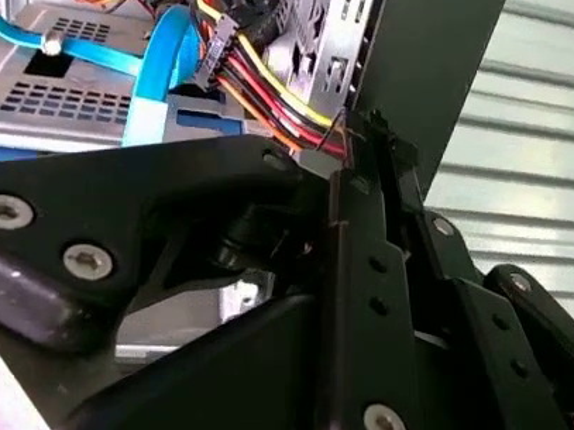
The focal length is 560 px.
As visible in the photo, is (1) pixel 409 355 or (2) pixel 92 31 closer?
(1) pixel 409 355

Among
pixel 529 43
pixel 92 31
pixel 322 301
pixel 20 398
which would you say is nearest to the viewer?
pixel 20 398

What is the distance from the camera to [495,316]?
0.10 m

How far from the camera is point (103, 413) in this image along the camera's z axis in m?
0.06

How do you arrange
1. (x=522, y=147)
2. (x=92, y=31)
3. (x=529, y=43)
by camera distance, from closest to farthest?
(x=92, y=31)
(x=529, y=43)
(x=522, y=147)

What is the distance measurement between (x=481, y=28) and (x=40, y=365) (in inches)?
5.48

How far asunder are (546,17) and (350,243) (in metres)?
0.32

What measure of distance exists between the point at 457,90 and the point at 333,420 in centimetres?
12.7

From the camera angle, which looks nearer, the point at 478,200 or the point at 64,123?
the point at 64,123

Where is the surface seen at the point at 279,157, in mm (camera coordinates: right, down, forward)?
(-1, -12, 116)

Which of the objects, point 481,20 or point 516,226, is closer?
point 481,20

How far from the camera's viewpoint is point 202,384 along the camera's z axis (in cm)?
6.8

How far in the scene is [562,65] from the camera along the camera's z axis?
14.18 inches

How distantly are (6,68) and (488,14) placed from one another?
0.18 m

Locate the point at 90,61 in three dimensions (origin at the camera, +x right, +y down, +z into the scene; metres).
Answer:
(-0.085, -0.067, 0.245)

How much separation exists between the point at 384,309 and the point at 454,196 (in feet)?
1.16

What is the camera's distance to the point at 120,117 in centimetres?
21.2

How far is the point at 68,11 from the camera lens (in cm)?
29.1

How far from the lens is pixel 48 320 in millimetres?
68

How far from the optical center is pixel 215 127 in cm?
22.6

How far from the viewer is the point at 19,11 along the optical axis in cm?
28.3

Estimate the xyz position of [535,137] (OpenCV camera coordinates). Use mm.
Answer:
(182, -57, 394)
